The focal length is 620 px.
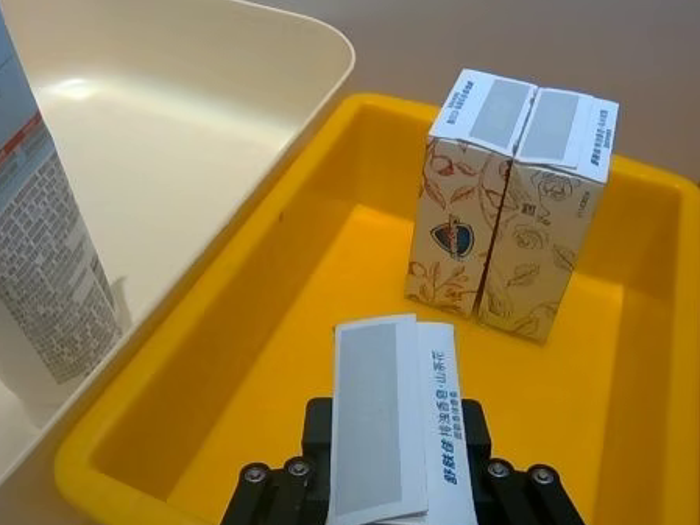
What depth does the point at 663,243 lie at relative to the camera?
0.286m

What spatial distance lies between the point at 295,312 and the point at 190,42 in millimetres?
209

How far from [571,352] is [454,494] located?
18.0 centimetres

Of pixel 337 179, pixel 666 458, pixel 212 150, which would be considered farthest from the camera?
pixel 212 150

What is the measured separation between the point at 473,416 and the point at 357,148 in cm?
20.1

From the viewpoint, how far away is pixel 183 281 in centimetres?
21.8

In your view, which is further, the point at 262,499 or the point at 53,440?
the point at 53,440

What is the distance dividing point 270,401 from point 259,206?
87mm

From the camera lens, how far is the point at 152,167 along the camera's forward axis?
39.0cm

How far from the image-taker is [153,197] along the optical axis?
37.0cm

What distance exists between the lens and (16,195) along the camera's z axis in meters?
0.191

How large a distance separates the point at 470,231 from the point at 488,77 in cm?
7.2

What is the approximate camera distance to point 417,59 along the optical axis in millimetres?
364

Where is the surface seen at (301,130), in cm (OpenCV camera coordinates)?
(-2.2, -6.1, 28.7)

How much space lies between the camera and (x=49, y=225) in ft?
0.677

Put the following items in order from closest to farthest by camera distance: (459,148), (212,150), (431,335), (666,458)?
(431,335) < (666,458) < (459,148) < (212,150)

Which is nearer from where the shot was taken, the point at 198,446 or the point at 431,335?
the point at 431,335

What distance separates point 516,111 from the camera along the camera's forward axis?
26.0 centimetres

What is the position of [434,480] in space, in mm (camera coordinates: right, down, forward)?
(20, 51, 141)

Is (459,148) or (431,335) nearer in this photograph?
(431,335)

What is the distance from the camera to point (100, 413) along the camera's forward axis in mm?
184

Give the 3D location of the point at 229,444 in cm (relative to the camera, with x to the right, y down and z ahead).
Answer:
(-5.1, 7.8, 25.7)

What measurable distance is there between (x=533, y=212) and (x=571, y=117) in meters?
0.044
